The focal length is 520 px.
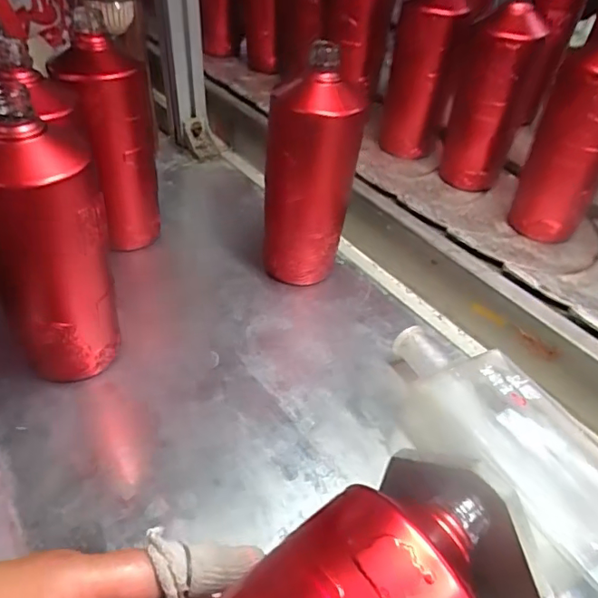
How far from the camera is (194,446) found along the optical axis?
0.386 m

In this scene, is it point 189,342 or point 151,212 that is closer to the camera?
point 189,342

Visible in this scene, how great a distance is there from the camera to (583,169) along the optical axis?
0.567 meters

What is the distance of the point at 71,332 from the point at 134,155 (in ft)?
0.715

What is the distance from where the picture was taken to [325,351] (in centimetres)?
48.4

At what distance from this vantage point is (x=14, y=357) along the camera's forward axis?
414 millimetres

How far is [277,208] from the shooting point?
1.711 feet

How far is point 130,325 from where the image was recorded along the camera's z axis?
49.7cm

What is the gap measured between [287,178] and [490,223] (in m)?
0.296

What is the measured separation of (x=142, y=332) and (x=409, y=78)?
22.45 inches

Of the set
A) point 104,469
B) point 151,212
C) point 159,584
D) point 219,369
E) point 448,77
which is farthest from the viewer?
point 448,77

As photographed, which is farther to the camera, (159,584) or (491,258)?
(491,258)

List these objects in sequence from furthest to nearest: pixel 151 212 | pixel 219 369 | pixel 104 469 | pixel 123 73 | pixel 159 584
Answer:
pixel 151 212, pixel 123 73, pixel 219 369, pixel 104 469, pixel 159 584

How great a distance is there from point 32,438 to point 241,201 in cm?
42.1

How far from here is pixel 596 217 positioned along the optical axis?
2.134ft

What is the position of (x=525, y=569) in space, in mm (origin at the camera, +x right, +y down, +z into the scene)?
(107, 128, 241)

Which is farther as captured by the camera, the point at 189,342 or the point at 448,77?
the point at 448,77

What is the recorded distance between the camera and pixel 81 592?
0.205 metres

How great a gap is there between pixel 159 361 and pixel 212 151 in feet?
1.559

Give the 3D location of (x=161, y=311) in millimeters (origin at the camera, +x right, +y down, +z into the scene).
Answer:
(-137, 12, 511)

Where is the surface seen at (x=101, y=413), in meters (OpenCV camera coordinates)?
(-0.157, 0.091, 0.403)

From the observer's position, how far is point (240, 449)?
391 mm

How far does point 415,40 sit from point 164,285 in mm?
510
